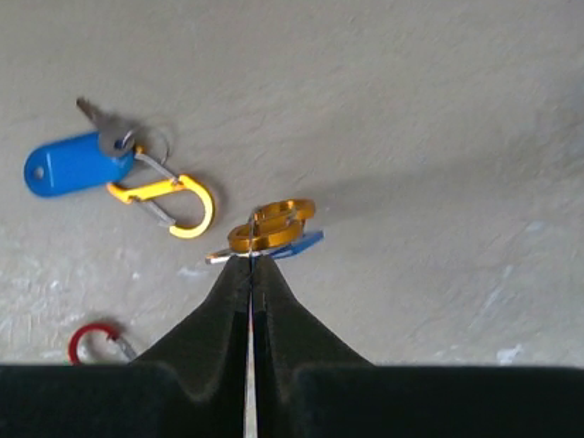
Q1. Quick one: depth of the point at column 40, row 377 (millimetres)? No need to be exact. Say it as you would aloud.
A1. Thirty-three millimetres.

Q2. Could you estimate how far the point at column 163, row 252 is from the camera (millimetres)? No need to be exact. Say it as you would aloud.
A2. Two hundred twenty-two millimetres.

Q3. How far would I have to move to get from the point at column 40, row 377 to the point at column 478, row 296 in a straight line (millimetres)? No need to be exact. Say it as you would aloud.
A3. Two hundred three millimetres.

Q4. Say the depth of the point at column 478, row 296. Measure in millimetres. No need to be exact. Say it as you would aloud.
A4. Two hundred sixteen millimetres.

